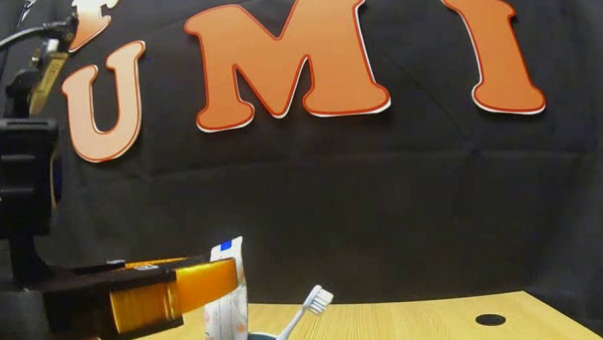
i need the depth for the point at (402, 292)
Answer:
It's 0.56 m away.
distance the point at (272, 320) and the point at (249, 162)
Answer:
Roughly 0.34 m in a straight line.
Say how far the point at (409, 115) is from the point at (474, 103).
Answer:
Around 0.14 m, point to point.
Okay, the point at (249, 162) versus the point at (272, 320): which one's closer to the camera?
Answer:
The point at (272, 320) is closer to the camera.
